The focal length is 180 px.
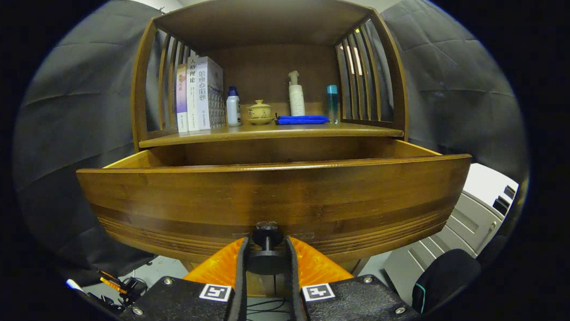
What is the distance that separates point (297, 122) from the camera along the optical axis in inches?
18.01

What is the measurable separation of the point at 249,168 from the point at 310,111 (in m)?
0.553

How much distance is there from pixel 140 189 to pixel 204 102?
0.372 meters

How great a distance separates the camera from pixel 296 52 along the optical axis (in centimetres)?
54.7

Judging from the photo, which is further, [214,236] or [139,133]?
[139,133]

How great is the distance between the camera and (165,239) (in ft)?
0.463

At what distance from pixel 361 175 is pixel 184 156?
41.0 centimetres

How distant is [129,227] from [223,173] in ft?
0.534

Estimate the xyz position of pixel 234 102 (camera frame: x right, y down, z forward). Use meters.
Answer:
(-0.143, -0.196, 0.477)

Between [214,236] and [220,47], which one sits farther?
[220,47]

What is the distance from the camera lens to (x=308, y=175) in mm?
134

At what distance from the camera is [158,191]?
12.9 centimetres

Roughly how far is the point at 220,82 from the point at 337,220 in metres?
0.594

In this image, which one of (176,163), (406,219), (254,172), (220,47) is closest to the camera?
(254,172)

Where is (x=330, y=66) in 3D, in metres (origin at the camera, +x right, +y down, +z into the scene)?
(0.185, -0.410, 0.573)

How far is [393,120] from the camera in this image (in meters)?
0.339

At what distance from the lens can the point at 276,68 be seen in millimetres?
565

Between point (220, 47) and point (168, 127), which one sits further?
point (220, 47)

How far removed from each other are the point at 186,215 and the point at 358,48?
0.577 metres

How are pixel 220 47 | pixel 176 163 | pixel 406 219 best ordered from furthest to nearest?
1. pixel 220 47
2. pixel 176 163
3. pixel 406 219

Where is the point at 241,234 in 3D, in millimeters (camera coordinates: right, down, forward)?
(-38, 76, 143)

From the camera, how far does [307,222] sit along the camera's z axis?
0.474 ft

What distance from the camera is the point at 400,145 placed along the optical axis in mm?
281
